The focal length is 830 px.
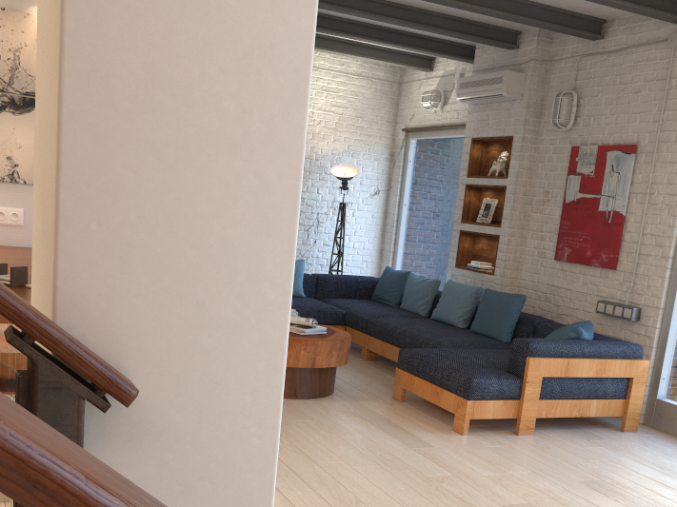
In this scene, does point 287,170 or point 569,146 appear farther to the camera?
point 569,146

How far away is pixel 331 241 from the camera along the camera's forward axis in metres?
9.91

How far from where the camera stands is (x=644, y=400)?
6.12m

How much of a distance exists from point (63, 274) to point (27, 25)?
14.1 ft

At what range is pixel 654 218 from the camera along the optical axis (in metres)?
6.24

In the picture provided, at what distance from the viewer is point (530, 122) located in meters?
7.55

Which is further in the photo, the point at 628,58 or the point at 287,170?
the point at 628,58

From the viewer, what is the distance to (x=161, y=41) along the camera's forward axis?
4.95 ft

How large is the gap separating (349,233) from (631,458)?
5366 mm

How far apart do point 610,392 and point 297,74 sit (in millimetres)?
4778

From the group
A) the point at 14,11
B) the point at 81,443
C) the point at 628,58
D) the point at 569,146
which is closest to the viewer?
the point at 81,443

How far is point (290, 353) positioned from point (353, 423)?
0.73m

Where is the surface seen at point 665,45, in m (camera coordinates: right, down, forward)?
(2.39, -1.50, 6.35)

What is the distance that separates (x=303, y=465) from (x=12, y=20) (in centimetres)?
318

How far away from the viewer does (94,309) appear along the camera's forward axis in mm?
1496

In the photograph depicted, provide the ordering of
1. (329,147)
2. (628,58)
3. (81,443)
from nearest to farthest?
(81,443) → (628,58) → (329,147)

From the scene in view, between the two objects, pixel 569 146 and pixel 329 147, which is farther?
pixel 329 147

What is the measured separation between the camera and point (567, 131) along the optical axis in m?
7.26

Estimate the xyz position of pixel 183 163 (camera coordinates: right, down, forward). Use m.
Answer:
(-0.28, -0.16, 1.54)

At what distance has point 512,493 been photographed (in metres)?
4.23

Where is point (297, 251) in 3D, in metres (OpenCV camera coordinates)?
(-0.47, -0.01, 9.75)

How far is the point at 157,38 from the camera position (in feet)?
4.94

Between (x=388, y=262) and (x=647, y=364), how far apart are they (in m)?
4.52
